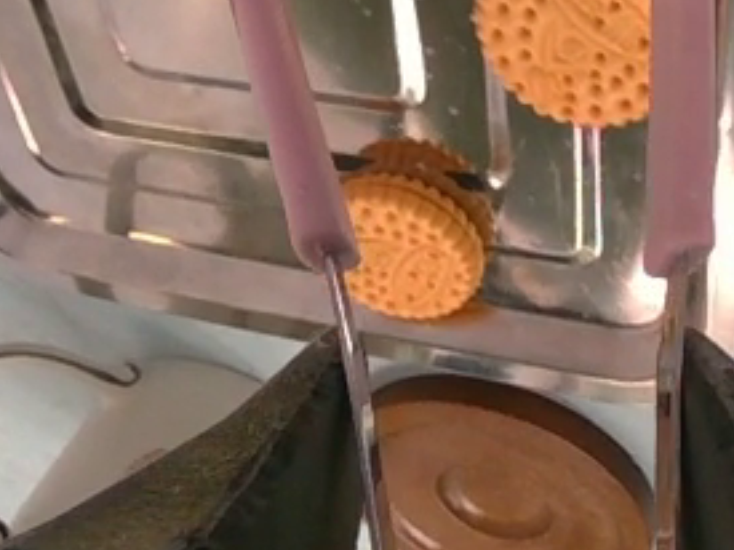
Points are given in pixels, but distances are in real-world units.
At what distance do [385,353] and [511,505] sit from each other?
0.246ft

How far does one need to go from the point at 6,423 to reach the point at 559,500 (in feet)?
0.799

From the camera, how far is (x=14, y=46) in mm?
333

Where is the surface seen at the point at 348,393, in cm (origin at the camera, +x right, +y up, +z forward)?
(-0.2, -1.3, 13.5)

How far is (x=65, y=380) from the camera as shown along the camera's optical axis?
45.4cm

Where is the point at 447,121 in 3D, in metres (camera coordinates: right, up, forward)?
(0.021, 0.039, 0.289)

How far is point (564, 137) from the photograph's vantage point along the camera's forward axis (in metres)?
0.278

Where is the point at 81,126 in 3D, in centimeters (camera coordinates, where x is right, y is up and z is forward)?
(-8.2, 4.4, 34.6)

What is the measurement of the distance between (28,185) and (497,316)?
0.156 m

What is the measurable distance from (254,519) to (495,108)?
0.202m

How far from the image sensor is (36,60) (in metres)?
0.333

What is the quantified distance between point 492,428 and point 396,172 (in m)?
0.096

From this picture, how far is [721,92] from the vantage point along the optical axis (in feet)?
0.780

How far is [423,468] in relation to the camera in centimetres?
38.8

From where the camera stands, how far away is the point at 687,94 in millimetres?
139

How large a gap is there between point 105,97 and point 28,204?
66 millimetres

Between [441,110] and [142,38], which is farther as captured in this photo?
[142,38]

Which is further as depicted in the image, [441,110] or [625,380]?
[625,380]

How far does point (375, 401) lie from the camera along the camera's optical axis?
0.372 metres

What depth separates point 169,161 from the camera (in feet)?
1.122
